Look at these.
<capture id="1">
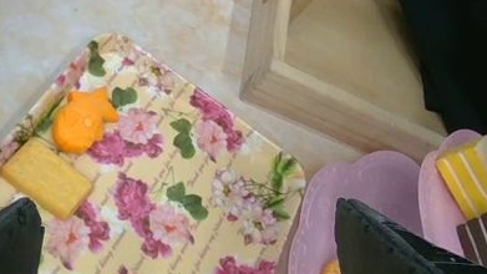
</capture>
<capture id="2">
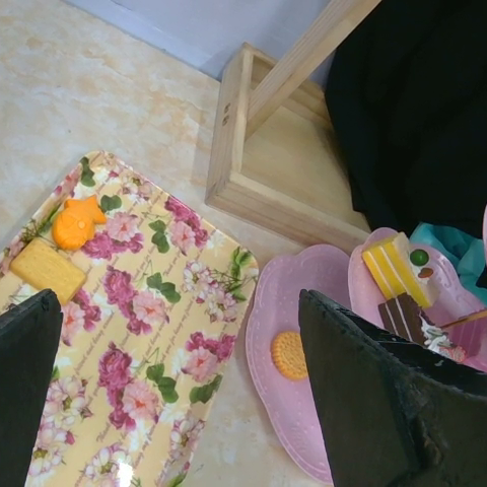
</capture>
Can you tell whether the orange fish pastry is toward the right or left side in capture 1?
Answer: left
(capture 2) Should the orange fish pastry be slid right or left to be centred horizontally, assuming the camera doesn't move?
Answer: right
